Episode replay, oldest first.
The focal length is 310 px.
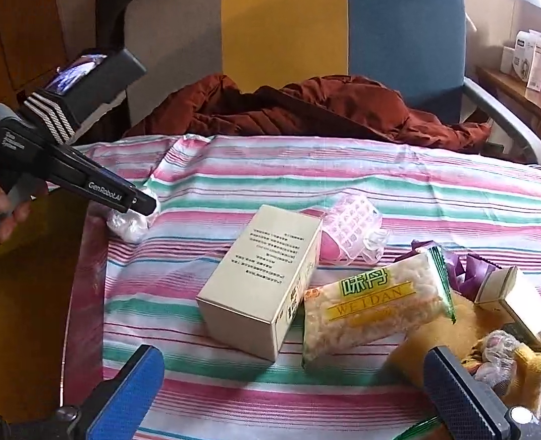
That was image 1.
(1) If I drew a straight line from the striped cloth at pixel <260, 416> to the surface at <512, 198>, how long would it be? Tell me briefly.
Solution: Roughly 389 mm in a straight line.
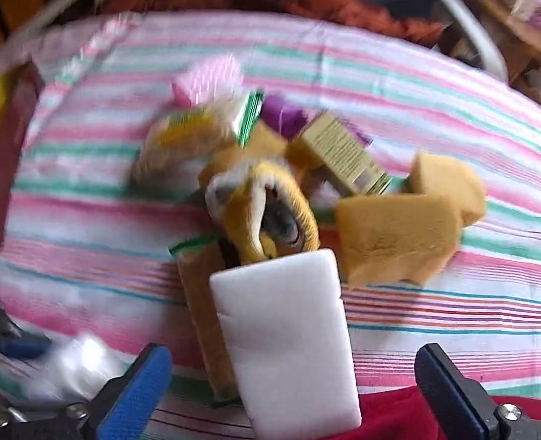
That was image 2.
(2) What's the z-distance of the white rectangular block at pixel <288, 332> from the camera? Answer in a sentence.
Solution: Its depth is about 129 mm.
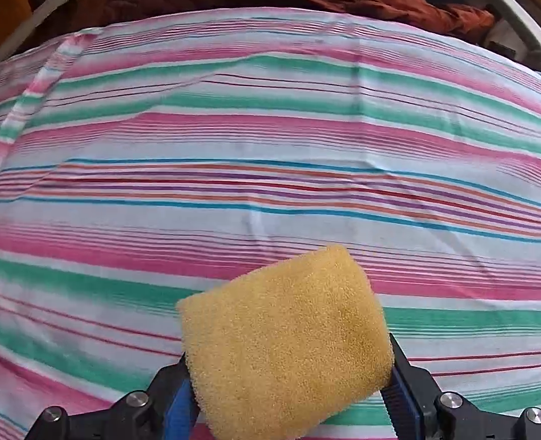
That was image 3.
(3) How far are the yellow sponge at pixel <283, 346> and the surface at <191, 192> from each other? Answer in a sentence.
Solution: I'd say 104 mm.
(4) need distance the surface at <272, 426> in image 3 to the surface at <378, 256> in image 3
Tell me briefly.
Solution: Around 94 mm, point to point.
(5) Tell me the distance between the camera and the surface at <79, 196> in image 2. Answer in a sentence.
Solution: The surface at <79, 196> in image 2 sits about 235 mm away.
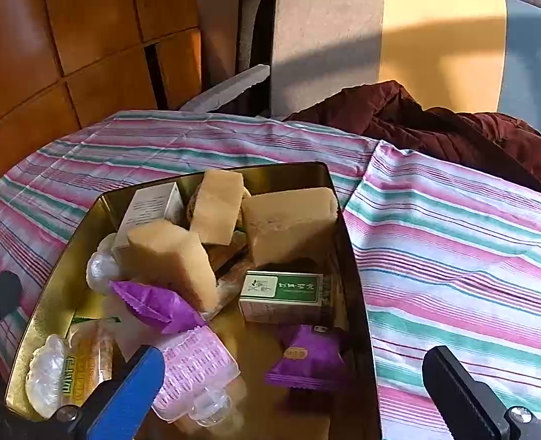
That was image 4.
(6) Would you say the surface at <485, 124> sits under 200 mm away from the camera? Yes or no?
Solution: No.
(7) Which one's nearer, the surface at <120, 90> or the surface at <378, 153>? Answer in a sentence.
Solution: Pretty sure it's the surface at <378, 153>.
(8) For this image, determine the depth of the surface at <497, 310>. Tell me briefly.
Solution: Roughly 219 mm from the viewpoint.
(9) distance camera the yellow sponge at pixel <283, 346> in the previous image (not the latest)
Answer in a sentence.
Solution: It's 90 mm away.
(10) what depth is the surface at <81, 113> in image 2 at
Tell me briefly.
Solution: Close to 288 mm.
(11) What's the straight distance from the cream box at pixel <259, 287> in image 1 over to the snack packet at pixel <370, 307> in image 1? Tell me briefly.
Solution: 70 mm
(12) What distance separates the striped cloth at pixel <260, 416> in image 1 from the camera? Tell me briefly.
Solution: About 164 mm.
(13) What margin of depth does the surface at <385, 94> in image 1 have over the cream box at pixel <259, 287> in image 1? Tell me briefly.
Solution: Roughly 321 mm.
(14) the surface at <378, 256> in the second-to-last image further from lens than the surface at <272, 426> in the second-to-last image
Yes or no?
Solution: Yes.
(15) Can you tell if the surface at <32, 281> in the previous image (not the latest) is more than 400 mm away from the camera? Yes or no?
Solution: No.
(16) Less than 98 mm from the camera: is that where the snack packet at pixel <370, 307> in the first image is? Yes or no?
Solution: No.
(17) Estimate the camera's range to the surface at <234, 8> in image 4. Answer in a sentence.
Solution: The camera is 1159 mm from the surface at <234, 8> in image 4.
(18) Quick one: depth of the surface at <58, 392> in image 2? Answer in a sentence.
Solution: I'd estimate 125 mm.
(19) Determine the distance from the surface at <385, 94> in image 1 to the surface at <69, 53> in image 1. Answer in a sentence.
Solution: I get 1454 mm.
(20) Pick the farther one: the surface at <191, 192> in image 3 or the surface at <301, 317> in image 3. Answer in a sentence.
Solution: The surface at <191, 192> in image 3 is farther.
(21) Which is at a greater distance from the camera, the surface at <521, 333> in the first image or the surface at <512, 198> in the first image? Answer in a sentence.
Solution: That would be the surface at <512, 198> in the first image.
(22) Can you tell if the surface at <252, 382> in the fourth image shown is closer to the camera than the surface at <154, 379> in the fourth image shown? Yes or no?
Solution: No.
